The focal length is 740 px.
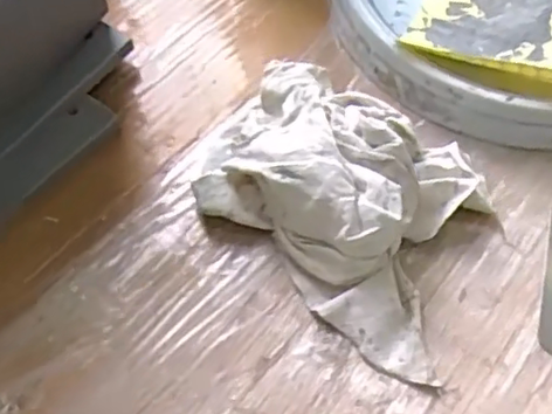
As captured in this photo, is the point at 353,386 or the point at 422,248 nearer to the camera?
the point at 353,386

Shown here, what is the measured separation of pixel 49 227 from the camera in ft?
1.568

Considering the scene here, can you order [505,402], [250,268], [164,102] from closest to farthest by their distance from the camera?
[505,402] < [250,268] < [164,102]

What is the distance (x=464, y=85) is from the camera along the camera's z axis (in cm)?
48.9

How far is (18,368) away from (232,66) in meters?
0.255

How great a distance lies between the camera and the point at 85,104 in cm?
52.1

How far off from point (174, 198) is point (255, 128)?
7.1 cm

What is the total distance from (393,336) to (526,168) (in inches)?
6.22

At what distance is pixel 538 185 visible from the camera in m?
0.492

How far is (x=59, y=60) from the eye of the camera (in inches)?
19.82

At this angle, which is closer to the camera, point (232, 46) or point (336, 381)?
point (336, 381)

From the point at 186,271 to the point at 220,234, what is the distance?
0.108 ft

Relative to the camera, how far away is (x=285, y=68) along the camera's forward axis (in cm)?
49.2

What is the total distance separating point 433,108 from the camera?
51.2 centimetres

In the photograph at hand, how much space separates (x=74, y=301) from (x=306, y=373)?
147 millimetres

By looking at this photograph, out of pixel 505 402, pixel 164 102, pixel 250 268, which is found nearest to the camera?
pixel 505 402

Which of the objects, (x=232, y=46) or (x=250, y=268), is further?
(x=232, y=46)

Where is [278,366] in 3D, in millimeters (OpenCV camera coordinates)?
(2, 92, 429)

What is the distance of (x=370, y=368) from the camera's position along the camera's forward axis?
42.7cm

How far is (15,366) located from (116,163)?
0.147 meters

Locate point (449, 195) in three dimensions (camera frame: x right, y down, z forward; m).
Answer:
(0.108, -0.007, 0.461)

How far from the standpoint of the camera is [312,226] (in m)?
0.432

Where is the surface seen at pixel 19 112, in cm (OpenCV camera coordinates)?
(-16.2, -5.9, 47.5)
